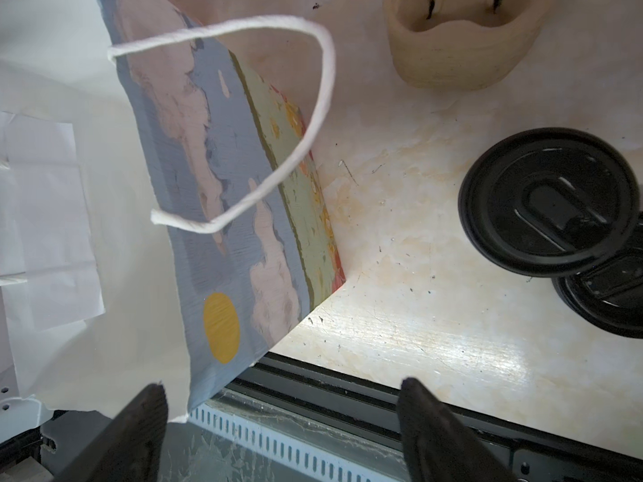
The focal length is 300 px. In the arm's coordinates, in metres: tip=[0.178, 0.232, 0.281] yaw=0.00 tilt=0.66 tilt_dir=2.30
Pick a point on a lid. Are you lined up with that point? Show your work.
Lid: at (550, 189)
Where the gripper would land if it went straight down: (389, 274)
Error right in the picture ≈ 0.107 m
Error up in the picture ≈ 0.070 m
Picture right, in the arm's axes = (cos(yaw), sin(yaw)) = (cos(0.00), sin(0.00)) = (1.000, 0.000)
Picture up, in the arm's axes = (-sin(yaw), cos(yaw)) = (0.000, 1.000)
Move = error right * picture right + error up * picture up = 0.107 * (1.000, 0.000) + 0.070 * (0.000, 1.000) = (0.107, 0.070) m
Goal = tip + move = (0.178, 0.232) + (0.107, 0.070) = (0.285, 0.302) m
Length of the move = sqrt(0.107^2 + 0.070^2) = 0.128 m
Lined up (within 0.02 m)? 0.128 >= 0.02, so no
